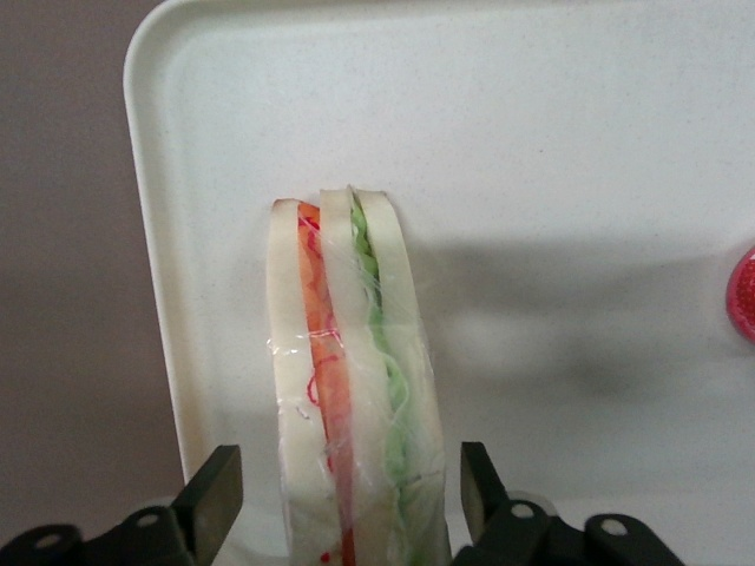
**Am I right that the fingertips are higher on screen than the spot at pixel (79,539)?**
yes

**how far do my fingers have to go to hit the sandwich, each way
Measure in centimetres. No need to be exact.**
right: 0 cm; up: 3 cm; back: 3 cm

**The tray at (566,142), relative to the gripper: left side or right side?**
right

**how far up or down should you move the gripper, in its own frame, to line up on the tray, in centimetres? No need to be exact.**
up: 11 cm

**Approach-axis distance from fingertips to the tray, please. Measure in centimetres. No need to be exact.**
3 cm

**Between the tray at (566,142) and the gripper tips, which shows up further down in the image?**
the gripper tips

